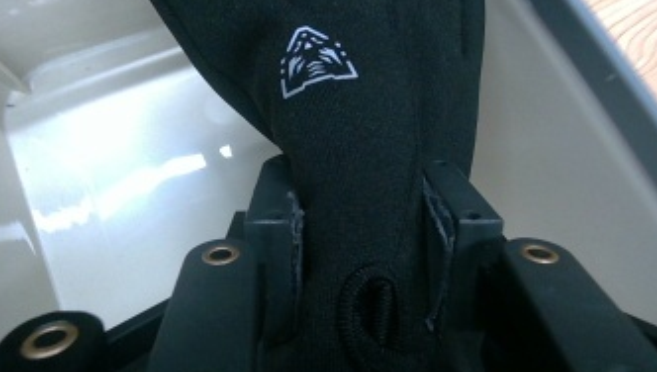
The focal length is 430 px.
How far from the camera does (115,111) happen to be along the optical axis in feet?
0.62

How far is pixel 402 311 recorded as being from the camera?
0.09m

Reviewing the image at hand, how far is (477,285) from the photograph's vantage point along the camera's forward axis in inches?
3.25

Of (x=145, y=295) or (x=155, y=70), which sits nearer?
(x=145, y=295)

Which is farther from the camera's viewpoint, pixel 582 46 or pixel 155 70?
pixel 155 70

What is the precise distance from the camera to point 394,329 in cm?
8.4

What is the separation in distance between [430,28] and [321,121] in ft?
0.13

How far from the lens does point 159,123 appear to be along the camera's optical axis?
189 millimetres

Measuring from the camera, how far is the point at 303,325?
8.3cm

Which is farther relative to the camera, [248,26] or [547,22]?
[547,22]

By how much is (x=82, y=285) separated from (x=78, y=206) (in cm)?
3.2

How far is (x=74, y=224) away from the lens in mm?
171

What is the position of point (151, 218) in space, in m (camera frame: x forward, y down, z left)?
(0.175, 0.013, 0.073)

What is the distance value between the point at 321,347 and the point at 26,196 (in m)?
0.15

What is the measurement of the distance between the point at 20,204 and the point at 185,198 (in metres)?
0.06

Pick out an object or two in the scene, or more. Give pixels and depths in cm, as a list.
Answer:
- black glove (341, 105): 9.2 cm

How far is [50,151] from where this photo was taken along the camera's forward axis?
179mm

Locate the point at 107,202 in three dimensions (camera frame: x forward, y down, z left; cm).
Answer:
(17.6, 0.7, 9.1)
